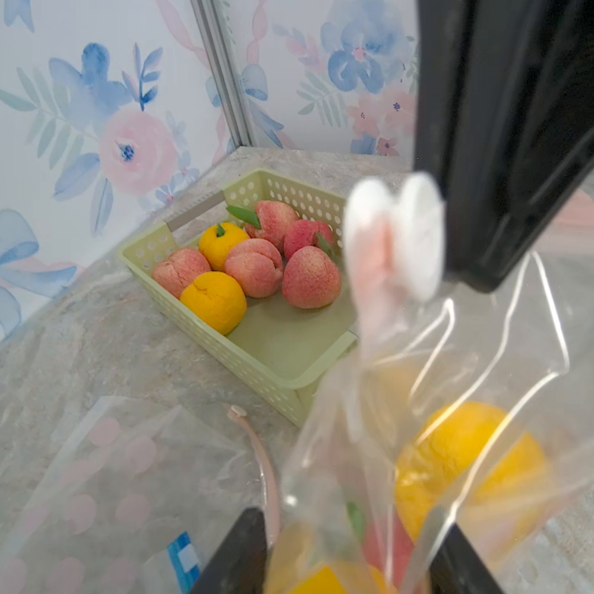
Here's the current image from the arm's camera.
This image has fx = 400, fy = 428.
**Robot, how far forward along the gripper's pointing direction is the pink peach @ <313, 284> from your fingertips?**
314mm

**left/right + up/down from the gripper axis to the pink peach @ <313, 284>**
left by 35mm; down by 90mm

